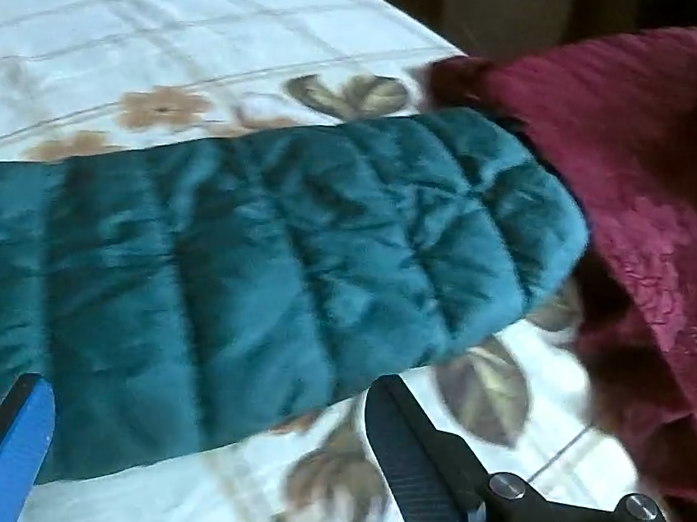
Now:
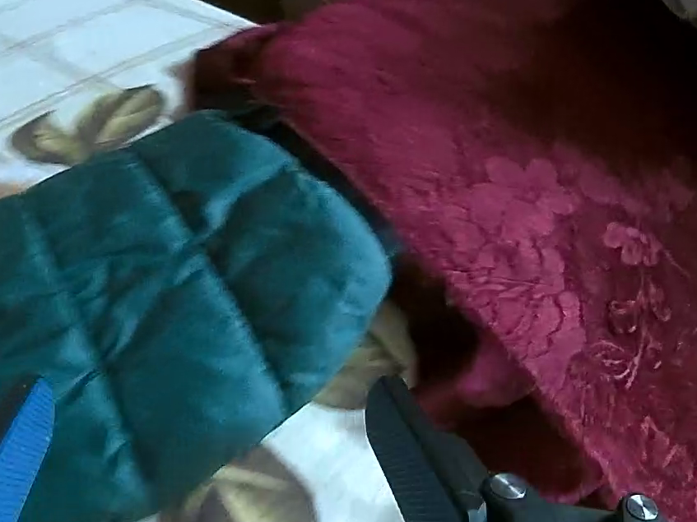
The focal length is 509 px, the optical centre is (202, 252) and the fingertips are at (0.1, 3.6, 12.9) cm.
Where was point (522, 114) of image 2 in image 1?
[659, 172]
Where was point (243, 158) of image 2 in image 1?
[503, 145]
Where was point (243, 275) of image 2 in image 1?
[507, 218]
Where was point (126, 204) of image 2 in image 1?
[427, 154]
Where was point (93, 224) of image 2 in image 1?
[404, 161]
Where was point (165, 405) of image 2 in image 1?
[462, 286]
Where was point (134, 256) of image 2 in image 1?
[433, 189]
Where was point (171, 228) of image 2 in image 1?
[457, 178]
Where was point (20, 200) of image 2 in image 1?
[331, 130]
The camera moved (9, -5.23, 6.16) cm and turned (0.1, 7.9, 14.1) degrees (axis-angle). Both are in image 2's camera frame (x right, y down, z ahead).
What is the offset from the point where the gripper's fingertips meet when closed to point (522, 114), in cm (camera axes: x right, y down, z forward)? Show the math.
In image 1: (659, 172)
Lens distortion: too large to triangulate
Depth by eye: about 20.4 cm
Right of the camera: about 15.5 cm
Down from the camera: about -6.7 cm
From the fingertips = (right, down, depth) - fingertips = (15.5, -6.7, 20.4) - (0.1, 3.6, 12.9) = (15.4, -10.3, 7.5) cm
Is that point where the fingertips would close? no
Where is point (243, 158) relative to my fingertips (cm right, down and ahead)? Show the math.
In image 1: (503, 145)
Lens distortion: too large to triangulate
Depth by eye: about 18.2 cm
Right of the camera = (x - centre x) * depth / focal length = (243 - 202) * 18.2 / 509 = 1.5 cm
Down from the camera = (y - centre y) * depth / focal length = (158 - 252) * 18.2 / 509 = -3.4 cm
From the fingertips = (right, down, depth) - fingertips = (1.5, -3.4, 18.2) - (0.1, 3.6, 12.9) = (1.4, -7.0, 5.3) cm
Is that point where the fingertips would close? no
